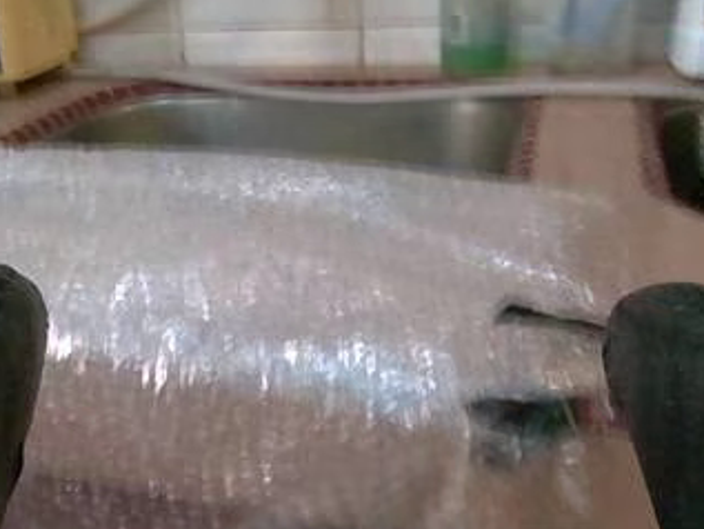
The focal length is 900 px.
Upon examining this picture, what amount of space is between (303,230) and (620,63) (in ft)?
1.459

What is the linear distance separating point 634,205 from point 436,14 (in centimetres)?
39.7

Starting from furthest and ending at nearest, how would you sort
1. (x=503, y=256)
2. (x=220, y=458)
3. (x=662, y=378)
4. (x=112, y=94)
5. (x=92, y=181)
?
(x=112, y=94) > (x=92, y=181) > (x=503, y=256) > (x=220, y=458) > (x=662, y=378)

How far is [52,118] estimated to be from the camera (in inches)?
29.99

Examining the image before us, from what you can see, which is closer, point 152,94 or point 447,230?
point 447,230

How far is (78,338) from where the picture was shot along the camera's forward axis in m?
0.367

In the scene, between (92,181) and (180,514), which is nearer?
(180,514)

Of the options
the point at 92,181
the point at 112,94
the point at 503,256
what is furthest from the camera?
the point at 112,94

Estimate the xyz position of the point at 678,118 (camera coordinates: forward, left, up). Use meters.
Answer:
(0.684, -0.235, 0.106)

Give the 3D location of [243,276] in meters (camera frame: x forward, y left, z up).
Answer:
(0.382, 0.048, -0.005)

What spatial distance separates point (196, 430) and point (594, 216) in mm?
213

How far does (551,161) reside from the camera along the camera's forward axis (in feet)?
1.930

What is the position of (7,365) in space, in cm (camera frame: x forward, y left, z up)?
(8.6, 3.4, -1.0)

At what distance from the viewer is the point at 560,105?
2.276 ft

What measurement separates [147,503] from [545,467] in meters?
0.169

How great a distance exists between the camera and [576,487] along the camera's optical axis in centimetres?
32.0

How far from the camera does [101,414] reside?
1.201 ft

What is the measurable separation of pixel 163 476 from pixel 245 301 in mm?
82

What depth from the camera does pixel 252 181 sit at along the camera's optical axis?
1.497 ft

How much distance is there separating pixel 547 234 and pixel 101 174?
235mm

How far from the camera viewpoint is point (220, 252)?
40.2 cm

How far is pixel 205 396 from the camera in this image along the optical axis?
34.6 cm
